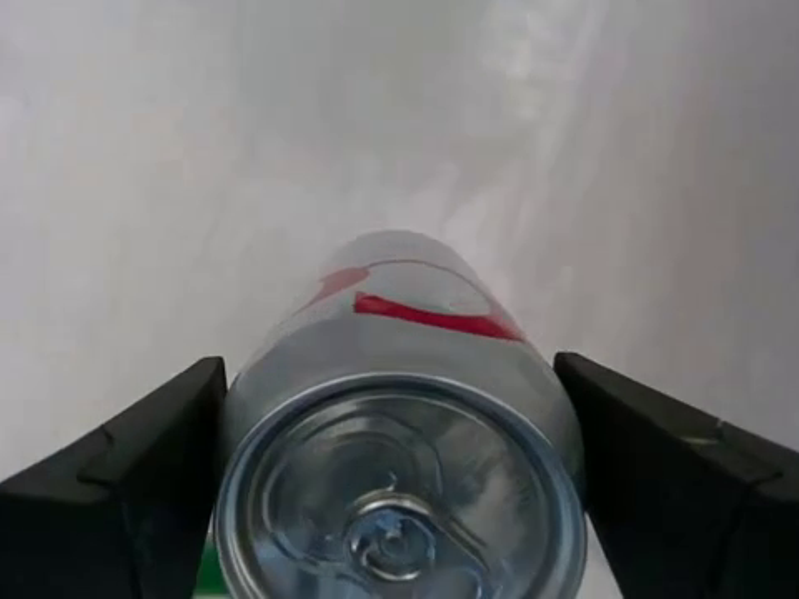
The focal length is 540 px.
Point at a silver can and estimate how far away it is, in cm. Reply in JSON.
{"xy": [400, 430], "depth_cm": 7.7}
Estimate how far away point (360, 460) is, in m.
0.078
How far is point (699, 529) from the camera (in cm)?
6.7
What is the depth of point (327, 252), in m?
0.256
